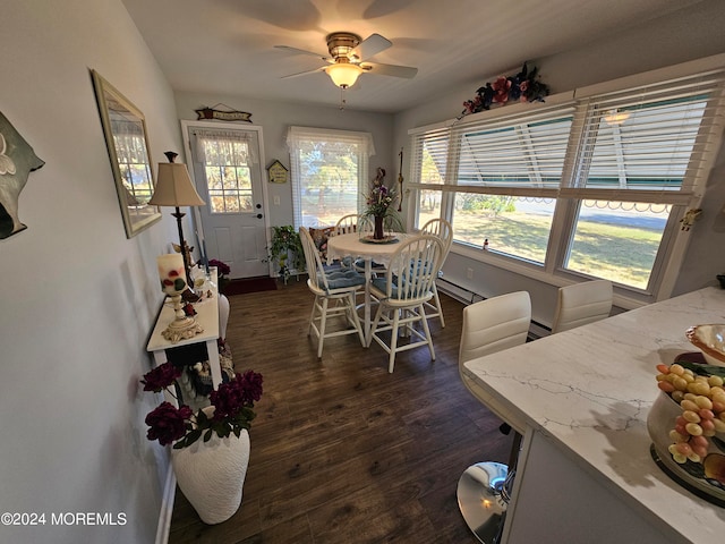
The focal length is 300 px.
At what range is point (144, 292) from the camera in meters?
1.49

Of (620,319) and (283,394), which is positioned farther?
(283,394)

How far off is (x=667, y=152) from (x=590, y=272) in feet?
2.95

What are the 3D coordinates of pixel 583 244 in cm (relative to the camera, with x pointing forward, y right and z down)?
(235, 176, -22)

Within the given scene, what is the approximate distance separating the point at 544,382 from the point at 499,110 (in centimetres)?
274

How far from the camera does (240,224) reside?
4.14 metres

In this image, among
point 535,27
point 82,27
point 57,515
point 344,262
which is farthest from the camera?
point 344,262

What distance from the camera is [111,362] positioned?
3.21 ft

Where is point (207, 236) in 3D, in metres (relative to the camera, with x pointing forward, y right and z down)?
(4.02, -2.10, -0.49)

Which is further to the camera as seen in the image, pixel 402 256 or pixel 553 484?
pixel 402 256

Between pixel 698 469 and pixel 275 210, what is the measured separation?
4.33 metres

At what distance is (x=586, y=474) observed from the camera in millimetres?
661

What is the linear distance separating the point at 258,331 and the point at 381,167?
3.16 meters

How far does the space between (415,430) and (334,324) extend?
1429 mm

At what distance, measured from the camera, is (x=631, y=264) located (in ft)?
6.83

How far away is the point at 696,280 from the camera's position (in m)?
1.76

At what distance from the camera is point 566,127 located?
2336 mm

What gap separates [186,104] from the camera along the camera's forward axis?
140 inches

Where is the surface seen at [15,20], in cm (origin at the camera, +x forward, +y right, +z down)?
(69, -82, -59)

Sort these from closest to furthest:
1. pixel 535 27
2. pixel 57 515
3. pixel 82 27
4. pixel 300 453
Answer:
pixel 57 515
pixel 82 27
pixel 300 453
pixel 535 27

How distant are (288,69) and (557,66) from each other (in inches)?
89.7

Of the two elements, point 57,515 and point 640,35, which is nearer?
point 57,515

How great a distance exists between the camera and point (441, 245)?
214 centimetres
